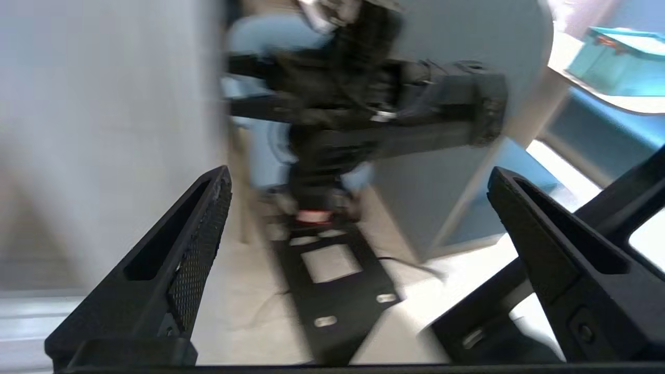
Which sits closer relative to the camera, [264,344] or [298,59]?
[298,59]

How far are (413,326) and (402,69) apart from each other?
30.8cm

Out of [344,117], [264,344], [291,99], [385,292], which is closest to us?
[291,99]

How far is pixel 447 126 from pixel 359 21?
8.56 inches

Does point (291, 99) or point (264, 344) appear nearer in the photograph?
point (291, 99)

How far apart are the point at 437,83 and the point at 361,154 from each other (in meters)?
0.130

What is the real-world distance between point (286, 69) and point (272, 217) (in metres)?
0.238

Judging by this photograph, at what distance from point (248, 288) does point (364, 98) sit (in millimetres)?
1144

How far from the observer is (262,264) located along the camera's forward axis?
1.452 meters

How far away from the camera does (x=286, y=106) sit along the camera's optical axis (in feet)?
1.143

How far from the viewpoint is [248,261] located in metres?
1.443

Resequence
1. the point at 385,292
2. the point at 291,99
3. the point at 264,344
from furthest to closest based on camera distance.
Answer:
the point at 264,344, the point at 385,292, the point at 291,99

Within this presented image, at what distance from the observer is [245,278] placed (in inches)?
54.41

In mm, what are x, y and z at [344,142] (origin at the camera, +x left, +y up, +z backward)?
(-14, 59, -430)

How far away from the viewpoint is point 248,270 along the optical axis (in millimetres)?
1410

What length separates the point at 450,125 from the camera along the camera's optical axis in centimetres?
49.3

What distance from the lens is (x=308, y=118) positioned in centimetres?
38.7

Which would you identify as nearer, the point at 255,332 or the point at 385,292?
the point at 385,292

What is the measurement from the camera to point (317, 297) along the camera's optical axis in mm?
452

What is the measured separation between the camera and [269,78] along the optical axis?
1.328ft

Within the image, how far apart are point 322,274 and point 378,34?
0.314 meters

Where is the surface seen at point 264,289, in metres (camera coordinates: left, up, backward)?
(0.279, -0.406, -1.368)

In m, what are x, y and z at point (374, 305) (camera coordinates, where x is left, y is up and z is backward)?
(-0.054, -0.154, -0.448)
